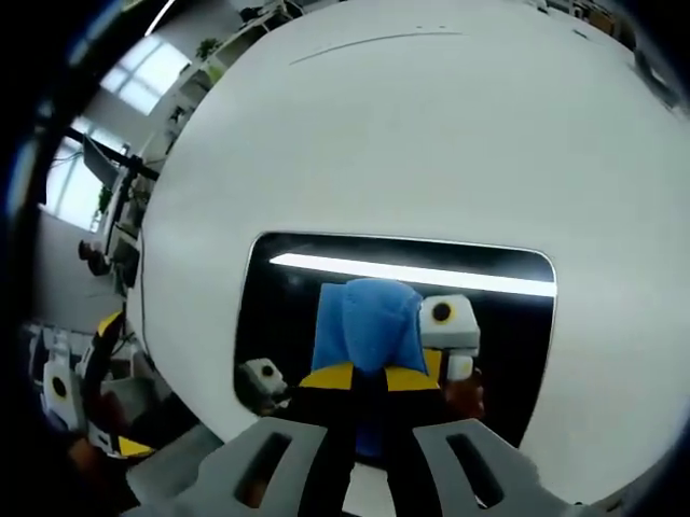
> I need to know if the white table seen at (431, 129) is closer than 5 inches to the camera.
no
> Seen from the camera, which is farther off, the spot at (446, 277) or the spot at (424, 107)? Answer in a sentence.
The spot at (424, 107) lies farther out.
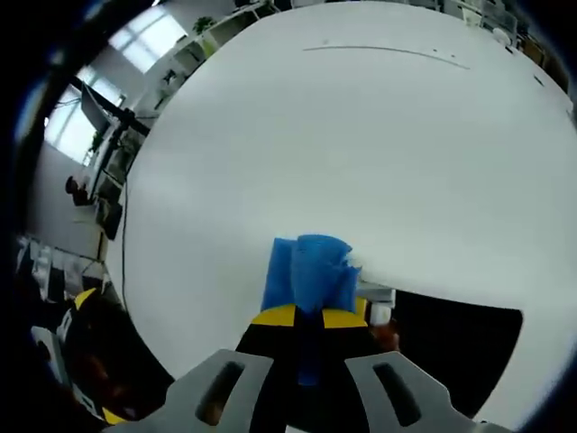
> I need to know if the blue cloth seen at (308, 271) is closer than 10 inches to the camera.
yes
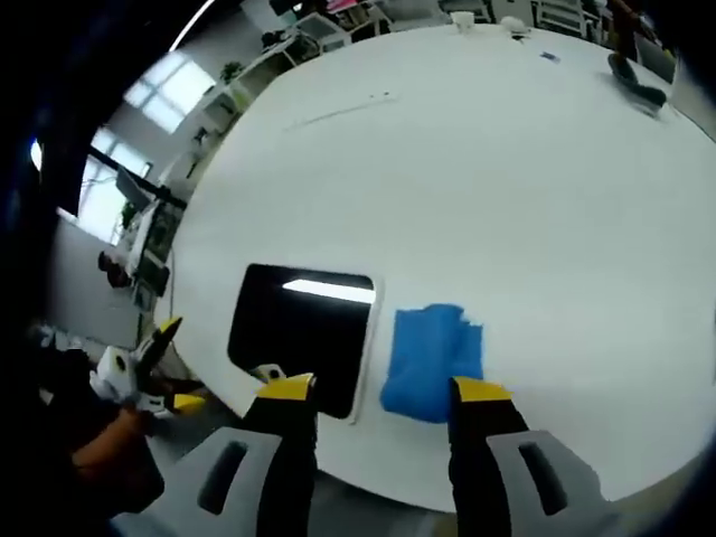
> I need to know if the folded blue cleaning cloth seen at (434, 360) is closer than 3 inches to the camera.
no
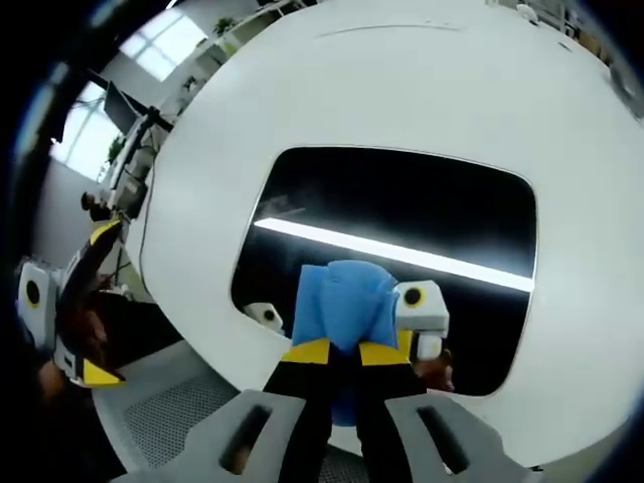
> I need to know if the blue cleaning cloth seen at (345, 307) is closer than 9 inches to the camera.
yes
